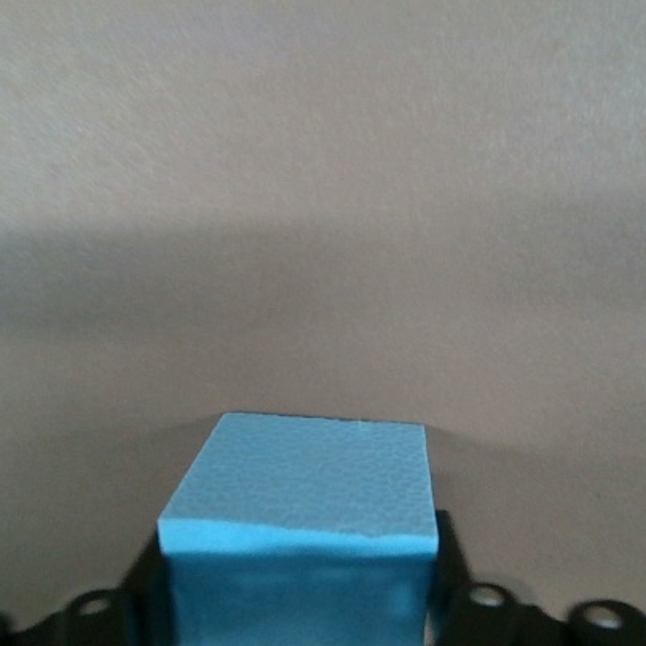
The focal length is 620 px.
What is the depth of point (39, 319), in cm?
17.6
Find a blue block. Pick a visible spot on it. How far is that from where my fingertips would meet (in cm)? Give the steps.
Where the fingertips would meet: pixel (307, 541), depth ≈ 16.4 cm
Blue block: pixel (297, 528), depth ≈ 12.7 cm
Forward = object depth - fingertip depth = 12.7 - 16.4 = -3.7 cm
Right of the fingertips ≈ 0.0 cm
Down from the fingertips ≈ -1.6 cm
Distance = √(forward² + right² + down²) = √((-3.7)² + 0.0² + (-1.6)²) = 4.0 cm
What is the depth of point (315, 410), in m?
0.17
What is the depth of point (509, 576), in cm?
18.3
